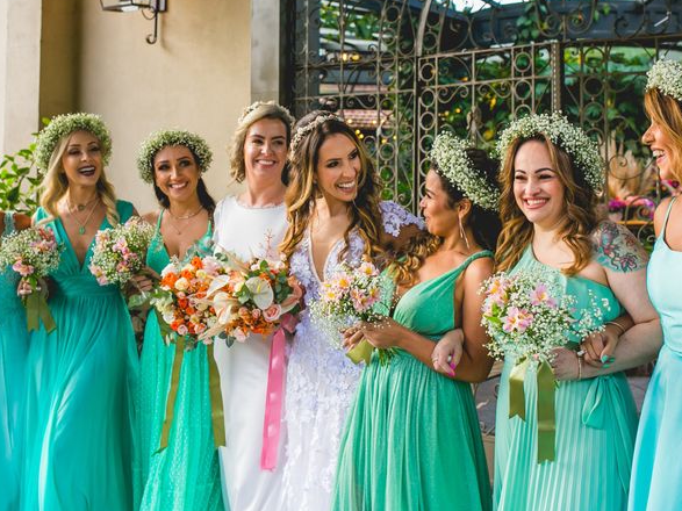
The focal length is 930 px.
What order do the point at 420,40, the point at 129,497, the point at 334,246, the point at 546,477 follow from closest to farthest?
the point at 546,477, the point at 334,246, the point at 129,497, the point at 420,40

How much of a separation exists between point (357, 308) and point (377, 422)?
525mm

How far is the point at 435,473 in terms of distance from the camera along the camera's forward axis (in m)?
3.70

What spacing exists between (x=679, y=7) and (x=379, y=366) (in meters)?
3.39

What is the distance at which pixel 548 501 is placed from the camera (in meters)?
3.36

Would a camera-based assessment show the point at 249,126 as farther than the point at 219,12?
No

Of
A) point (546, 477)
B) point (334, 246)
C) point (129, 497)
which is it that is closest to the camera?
point (546, 477)

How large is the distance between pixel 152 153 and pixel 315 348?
1687 mm

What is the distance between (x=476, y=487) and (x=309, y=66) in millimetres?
3817

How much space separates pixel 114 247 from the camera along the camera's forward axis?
196 inches

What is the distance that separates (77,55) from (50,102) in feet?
1.60

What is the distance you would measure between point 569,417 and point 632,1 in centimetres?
357

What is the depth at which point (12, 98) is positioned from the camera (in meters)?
8.21

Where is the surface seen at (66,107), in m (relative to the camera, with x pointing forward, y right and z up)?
(8.29, -2.45, 1.32)

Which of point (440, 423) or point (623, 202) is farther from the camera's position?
point (623, 202)

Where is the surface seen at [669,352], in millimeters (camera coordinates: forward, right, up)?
(3245, 1148, -339)

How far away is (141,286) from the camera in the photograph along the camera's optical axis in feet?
16.7

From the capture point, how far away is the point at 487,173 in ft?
12.9

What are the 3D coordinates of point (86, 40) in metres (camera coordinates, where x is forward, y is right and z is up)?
(8.14, -2.23, 1.89)

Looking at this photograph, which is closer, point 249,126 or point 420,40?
point 249,126

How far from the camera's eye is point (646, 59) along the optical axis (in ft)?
29.2

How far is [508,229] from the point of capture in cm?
383

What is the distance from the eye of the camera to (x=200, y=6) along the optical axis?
7.28 m
